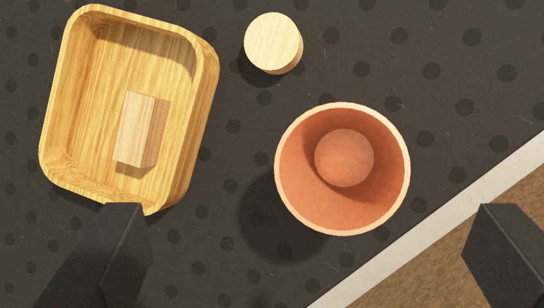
estimated depth of pixel (453, 138): 28.1 cm
range pixel (194, 41) to the block at (141, 129): 8.6 cm
the block at (141, 129) observed depth: 30.5 cm
range to the cylinder at (273, 43): 28.3 cm
the cylinder at (273, 43) to the cup at (342, 169) straight line: 11.3 cm
proximity winner the tray at (96, 99) vs the cup at (342, 169): The cup
pixel (93, 193) distance from viewpoint: 31.2 cm
